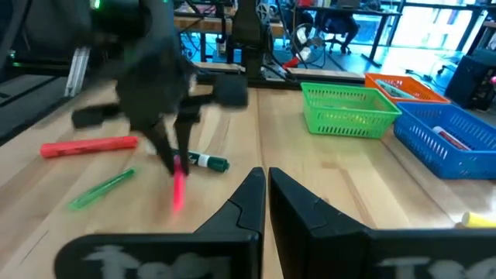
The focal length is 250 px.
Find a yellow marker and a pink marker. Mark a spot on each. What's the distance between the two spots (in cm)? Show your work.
Yellow marker: at (474, 221), depth ≈ 27.2 cm
Pink marker: at (180, 177), depth ≈ 29.3 cm
Offset across the image ≈ 32.8 cm
Depth offset = 29.3 - 27.2 = 2.1 cm
Distance = √(offset across the image² + depth offset²) = √(32.8² + 2.1²) = 32.9 cm
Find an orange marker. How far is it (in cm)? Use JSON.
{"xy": [57, 149], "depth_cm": 33.3}
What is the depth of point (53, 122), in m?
0.41
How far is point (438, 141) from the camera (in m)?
0.35
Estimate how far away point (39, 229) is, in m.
0.24
